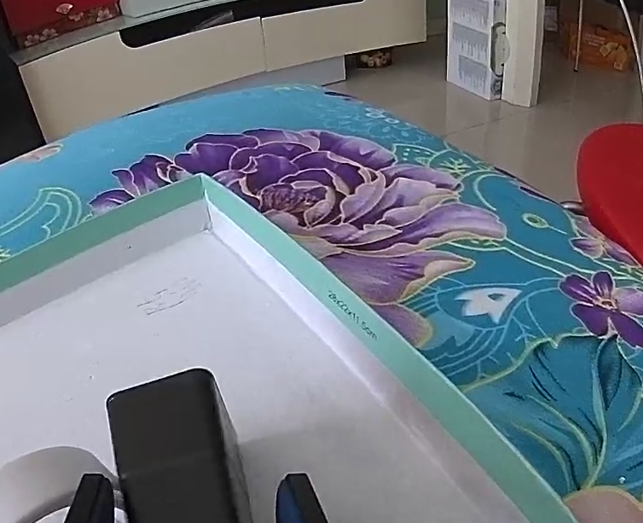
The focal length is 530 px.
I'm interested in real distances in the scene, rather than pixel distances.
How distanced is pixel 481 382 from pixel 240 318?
0.322 feet

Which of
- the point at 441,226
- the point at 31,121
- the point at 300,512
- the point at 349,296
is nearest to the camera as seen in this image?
the point at 300,512

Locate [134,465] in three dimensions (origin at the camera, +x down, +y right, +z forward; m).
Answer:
(0.049, -0.044, 0.113)

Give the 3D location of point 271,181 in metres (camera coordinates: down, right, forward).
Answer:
(-0.045, -0.027, 0.292)

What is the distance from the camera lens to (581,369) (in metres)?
0.18

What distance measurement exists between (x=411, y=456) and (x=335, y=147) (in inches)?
8.38

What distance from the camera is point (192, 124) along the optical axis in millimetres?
360

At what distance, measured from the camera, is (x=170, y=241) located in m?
0.25

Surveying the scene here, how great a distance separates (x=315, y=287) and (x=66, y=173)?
216mm

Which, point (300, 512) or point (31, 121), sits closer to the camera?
point (300, 512)

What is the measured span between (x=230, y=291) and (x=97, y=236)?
69 millimetres

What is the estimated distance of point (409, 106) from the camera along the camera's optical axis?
1528 millimetres

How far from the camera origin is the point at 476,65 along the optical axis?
1.55 metres

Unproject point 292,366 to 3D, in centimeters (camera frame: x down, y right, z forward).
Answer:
(3.8, -1.0, 18.9)

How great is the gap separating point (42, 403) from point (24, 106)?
1.13 meters

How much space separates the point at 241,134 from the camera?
34.3cm

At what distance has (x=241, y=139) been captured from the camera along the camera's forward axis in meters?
0.34

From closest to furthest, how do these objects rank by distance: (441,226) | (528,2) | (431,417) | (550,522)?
(550,522) → (431,417) → (441,226) → (528,2)

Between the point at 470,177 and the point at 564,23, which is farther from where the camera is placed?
the point at 564,23

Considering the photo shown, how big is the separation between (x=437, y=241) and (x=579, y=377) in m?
0.09

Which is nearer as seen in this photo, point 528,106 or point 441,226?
point 441,226

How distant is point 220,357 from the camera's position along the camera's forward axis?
19.4 centimetres

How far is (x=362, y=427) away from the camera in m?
0.17
